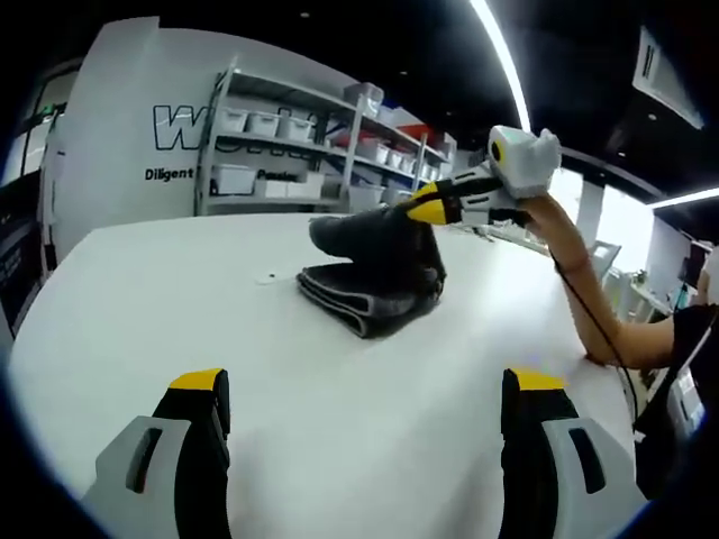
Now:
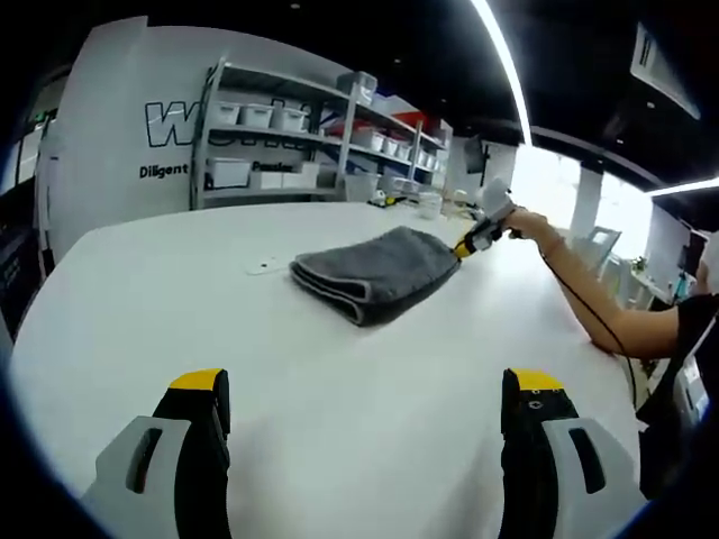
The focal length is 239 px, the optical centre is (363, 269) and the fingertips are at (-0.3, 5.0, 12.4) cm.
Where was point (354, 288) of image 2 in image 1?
[358, 301]
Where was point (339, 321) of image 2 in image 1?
[343, 333]
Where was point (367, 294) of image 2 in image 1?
[371, 308]
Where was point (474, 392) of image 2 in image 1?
[473, 402]
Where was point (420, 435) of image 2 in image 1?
[422, 442]
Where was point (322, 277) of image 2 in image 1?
[327, 290]
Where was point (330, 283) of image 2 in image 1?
[335, 296]
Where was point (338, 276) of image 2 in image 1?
[343, 290]
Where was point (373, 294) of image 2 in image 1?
[376, 308]
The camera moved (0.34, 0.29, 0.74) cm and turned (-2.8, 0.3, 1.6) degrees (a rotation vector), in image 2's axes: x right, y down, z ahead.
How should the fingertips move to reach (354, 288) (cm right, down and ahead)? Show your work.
Match in image 1: (358, 301)
Lens distortion: small
Without the rotation = (358, 301) rotated by (2.8, -0.3, -1.6) degrees = (358, 289)
Shift in x = 358 - 354 = 4 px, too small to triangulate
Depth ≈ 25.6 cm
Right of the camera = (x - centre x) · depth / focal length = (354 - 363) · 25.6 / 239 = -1.0 cm
Down from the camera = (y - centre y) · depth / focal length = (288 - 269) · 25.6 / 239 = 2.0 cm
Offset = (right, down, depth) - fingertips = (-1.0, 2.0, 25.6) - (-0.3, 5.0, 12.4) = (-0.7, -3.0, 13.2) cm
If I closed now, would that point be between the fingertips? no
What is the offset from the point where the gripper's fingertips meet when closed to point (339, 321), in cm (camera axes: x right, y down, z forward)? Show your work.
Match in image 1: (343, 333)
Lens distortion: small
Without the rotation = (343, 333) rotated by (2.8, -0.3, -1.6) degrees = (344, 321)
Shift in x = 344 - 339 = 5 px, too small to triangulate
Depth ≈ 25.6 cm
Right of the camera = (x - centre x) · depth / focal length = (339 - 363) · 25.6 / 239 = -2.6 cm
Down from the camera = (y - centre y) · depth / focal length = (321 - 269) · 25.6 / 239 = 5.6 cm
Offset = (right, down, depth) - fingertips = (-2.6, 5.6, 25.6) - (-0.3, 5.0, 12.4) = (-2.3, 0.6, 13.2) cm
If I closed now, would that point be between the fingertips? no
